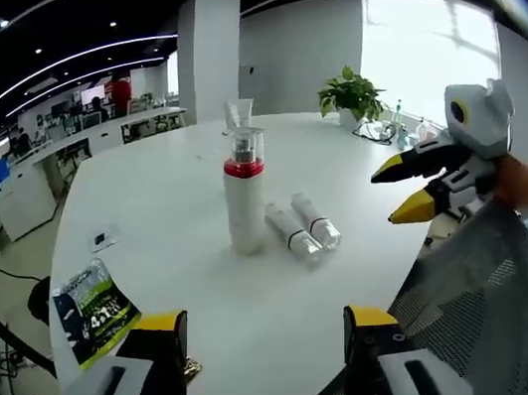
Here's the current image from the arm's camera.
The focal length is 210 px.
**Does the white bottle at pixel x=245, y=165 measure wider than 6 centimetres? Yes or no?**
No

**With the white bottle as the goal, is the required motion of the potted plant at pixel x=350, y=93 to the left or to the right in the image?**
Left

**Is the green packet on the right-hand or left-hand side of the potted plant in this picture?**
Left

